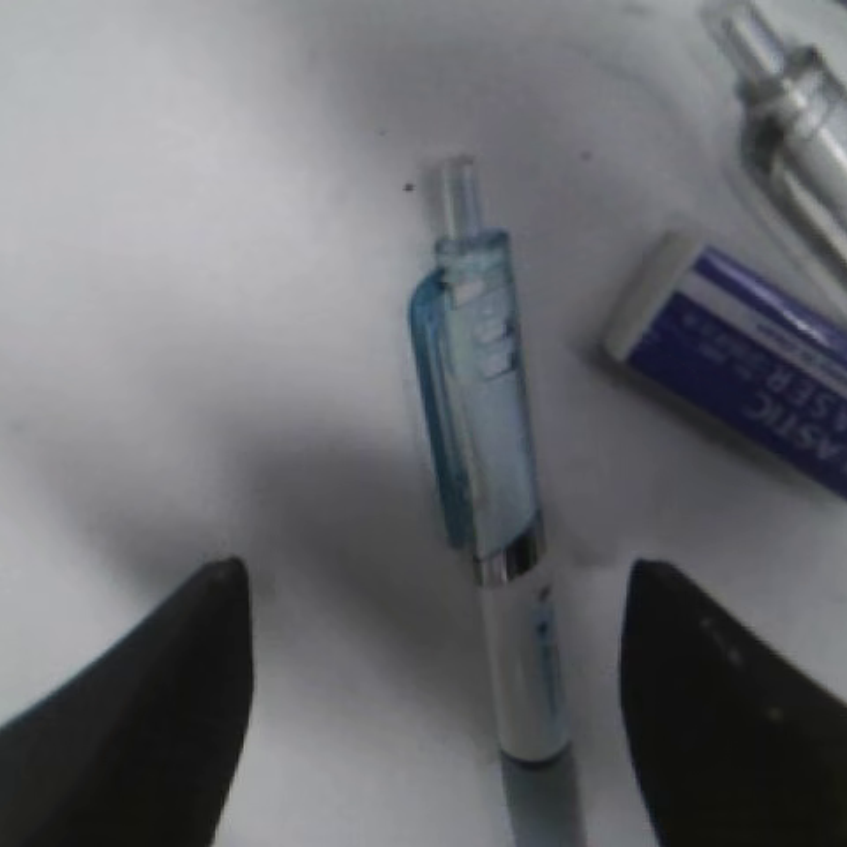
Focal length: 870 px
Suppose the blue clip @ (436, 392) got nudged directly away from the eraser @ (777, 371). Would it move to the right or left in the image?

Left.

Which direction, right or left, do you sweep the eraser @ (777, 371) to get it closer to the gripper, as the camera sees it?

Left.

